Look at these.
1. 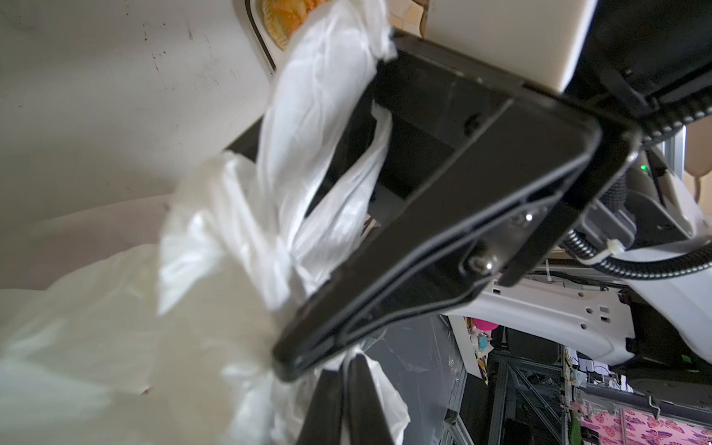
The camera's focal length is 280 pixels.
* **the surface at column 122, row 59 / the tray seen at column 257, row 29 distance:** 15.5 centimetres.
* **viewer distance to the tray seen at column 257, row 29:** 33.2 centimetres.
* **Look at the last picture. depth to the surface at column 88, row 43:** 22.2 centimetres.
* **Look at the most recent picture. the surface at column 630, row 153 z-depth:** 7.2 centimetres.
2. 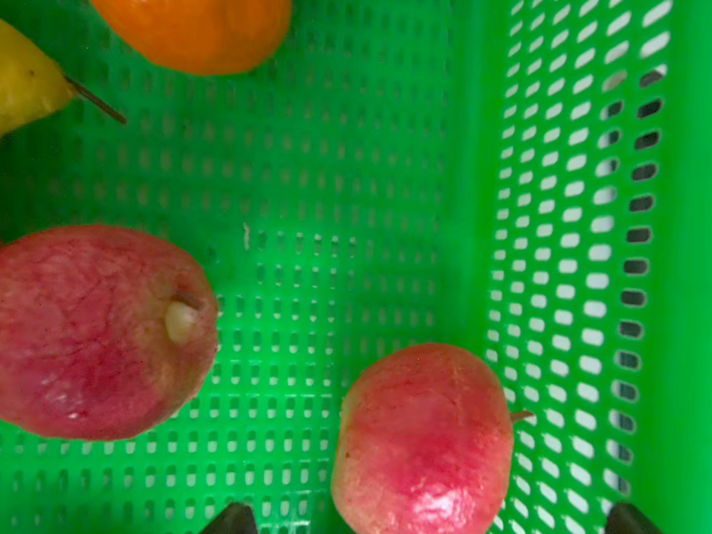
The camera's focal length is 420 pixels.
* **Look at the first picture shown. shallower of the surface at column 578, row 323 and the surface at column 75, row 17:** The surface at column 75, row 17.
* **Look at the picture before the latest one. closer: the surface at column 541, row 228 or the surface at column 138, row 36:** The surface at column 541, row 228.
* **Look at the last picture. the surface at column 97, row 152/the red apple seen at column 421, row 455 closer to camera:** The red apple seen at column 421, row 455.
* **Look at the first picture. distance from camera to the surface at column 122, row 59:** 24.0 centimetres.
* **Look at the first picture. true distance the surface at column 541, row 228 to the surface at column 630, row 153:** 2.7 centimetres.
